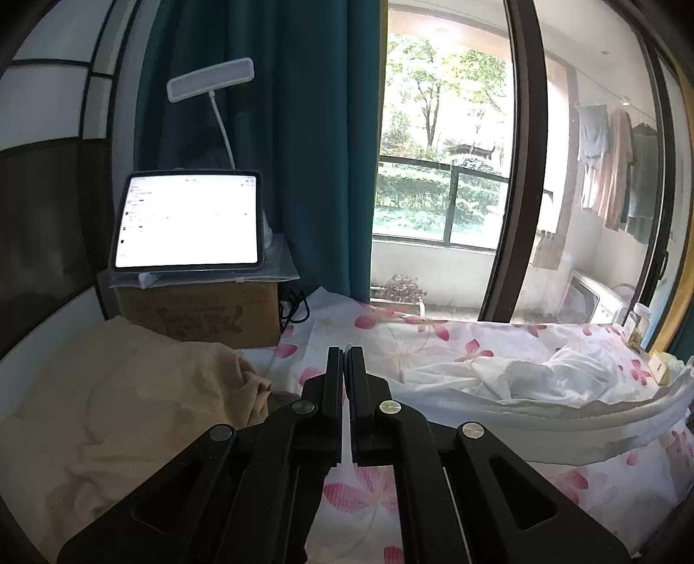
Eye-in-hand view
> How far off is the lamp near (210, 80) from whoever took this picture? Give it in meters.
Around 0.304 meters.
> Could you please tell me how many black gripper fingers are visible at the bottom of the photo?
There are two black gripper fingers.
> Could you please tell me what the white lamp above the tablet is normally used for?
It is normally used to light up the area around it.
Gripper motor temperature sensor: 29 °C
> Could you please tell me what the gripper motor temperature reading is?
The gripper motor temperature reading is 29 °C.
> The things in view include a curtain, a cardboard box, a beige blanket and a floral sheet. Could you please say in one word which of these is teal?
Curtain
